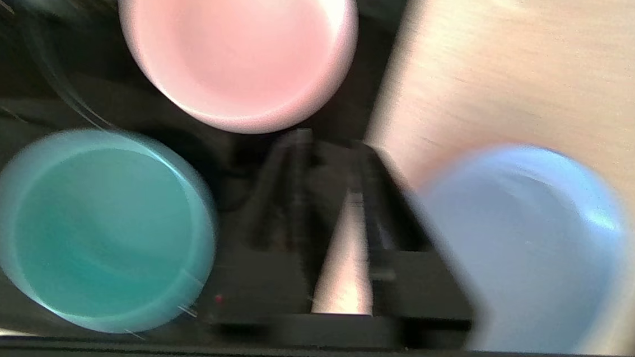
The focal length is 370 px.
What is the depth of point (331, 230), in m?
0.275
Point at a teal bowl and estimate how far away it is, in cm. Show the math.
Location: (102, 215)
Edge pixels: (89, 328), (112, 132)
Size in pixels = √((112 - 89)² + (328 - 132)²) = 197 px
Real size ≈ 12.7 cm
Depth = focal length · real size / size in pixels = 370 · 12.7 / 197 = 23.9 cm
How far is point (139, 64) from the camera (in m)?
0.250
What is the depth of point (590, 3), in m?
0.273
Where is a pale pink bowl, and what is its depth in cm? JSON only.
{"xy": [238, 20], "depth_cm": 24.0}
